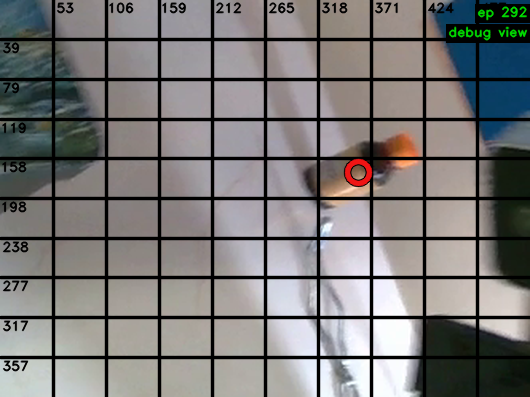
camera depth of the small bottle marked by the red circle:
550 mm
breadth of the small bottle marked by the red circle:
41 mm
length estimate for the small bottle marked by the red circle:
103 mm
